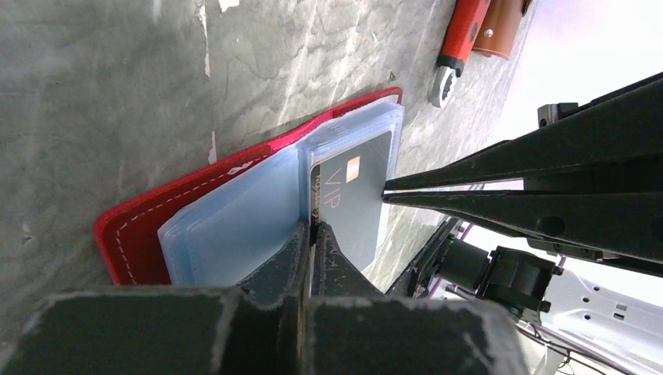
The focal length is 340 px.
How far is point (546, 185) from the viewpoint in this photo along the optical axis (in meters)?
0.132

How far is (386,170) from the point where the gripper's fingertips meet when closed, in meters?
0.051

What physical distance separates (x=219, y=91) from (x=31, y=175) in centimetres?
4.9

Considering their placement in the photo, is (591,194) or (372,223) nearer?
(591,194)

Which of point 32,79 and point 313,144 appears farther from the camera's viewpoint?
point 313,144

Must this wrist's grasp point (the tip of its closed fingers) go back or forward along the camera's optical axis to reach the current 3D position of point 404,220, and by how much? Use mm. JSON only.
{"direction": "forward", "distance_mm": 161}

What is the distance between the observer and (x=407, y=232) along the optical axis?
1.103ft

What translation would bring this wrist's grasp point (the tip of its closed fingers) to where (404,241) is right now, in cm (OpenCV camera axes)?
(8.0, 3.5, 18.8)

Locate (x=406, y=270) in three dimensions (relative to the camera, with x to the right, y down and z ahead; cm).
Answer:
(8.9, 9.5, 39.4)

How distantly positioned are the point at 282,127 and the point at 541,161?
0.327 feet

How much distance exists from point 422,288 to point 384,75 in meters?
0.344

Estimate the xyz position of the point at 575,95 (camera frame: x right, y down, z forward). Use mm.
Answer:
(413, -159, 564)

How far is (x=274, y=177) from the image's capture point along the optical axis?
0.397 feet

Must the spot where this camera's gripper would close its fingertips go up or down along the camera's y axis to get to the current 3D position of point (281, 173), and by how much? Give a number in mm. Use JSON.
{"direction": "up", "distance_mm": 23}

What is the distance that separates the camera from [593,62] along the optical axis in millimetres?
537

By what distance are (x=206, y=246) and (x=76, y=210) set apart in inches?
1.36

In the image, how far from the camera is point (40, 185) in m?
0.071

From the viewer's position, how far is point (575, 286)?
0.382 meters

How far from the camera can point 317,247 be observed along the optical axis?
0.112 metres

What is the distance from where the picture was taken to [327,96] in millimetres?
145

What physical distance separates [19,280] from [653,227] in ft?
0.549

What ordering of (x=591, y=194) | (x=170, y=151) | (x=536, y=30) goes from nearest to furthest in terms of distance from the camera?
(x=170, y=151) → (x=591, y=194) → (x=536, y=30)

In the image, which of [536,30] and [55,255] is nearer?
[55,255]

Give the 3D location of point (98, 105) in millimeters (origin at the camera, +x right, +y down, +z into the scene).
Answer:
(-52, -19, 75)

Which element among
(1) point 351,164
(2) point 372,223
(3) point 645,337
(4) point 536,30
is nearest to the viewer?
(1) point 351,164

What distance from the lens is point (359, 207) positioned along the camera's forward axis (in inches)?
6.59
